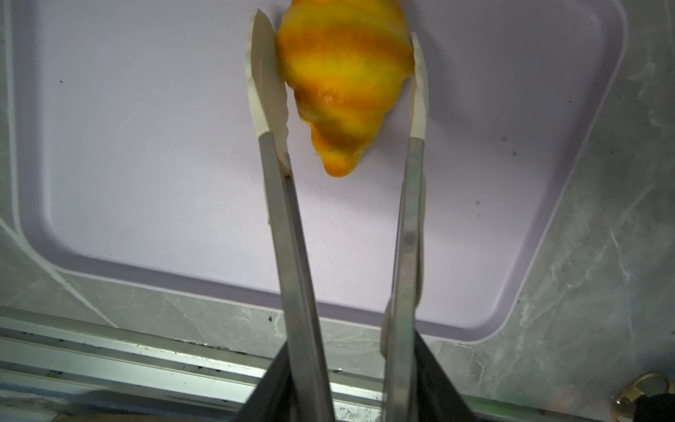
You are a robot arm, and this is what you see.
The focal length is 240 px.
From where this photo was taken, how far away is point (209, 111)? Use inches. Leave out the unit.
6.3

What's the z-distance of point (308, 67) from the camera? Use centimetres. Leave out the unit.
11.6

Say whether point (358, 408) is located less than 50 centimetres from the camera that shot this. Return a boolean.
True

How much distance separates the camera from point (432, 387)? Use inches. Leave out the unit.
2.5

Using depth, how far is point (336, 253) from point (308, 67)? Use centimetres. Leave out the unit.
12.8

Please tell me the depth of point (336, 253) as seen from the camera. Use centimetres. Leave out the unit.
19.5

